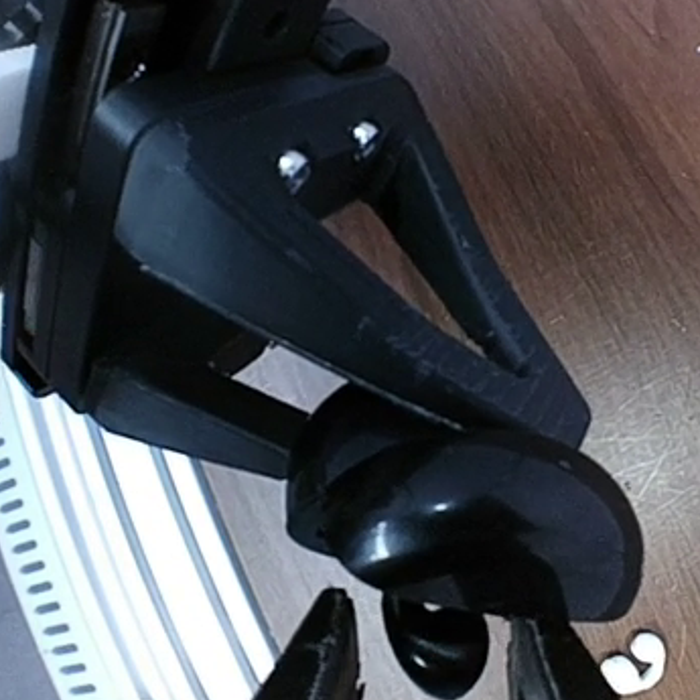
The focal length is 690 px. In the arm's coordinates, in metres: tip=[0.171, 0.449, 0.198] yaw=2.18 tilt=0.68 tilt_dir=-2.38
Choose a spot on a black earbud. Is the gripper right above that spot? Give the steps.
Black earbud: pixel (441, 644)
Going straight down, the gripper lands at: (433, 624)
Error right in the picture ≈ 0.002 m
Error up in the picture ≈ -0.001 m
Picture right, in the arm's axes = (cos(yaw), sin(yaw)) = (cos(2.18), sin(2.18)) = (-0.572, 0.820)
Picture up, in the arm's axes = (-sin(yaw), cos(yaw)) = (-0.820, -0.572)
Move = error right × picture right + error up × picture up = 0.002 × (-0.572, 0.820) + (-0.001) × (-0.820, -0.572) = (0.000, 0.002) m
Target = tip + move = (0.171, 0.449) + (0.000, 0.002) = (0.171, 0.451) m
Length of the move = √(0.000² + 0.002²) = 0.002 m
Lined up (within 0.02 m)? 0.002 < 0.02, so yes
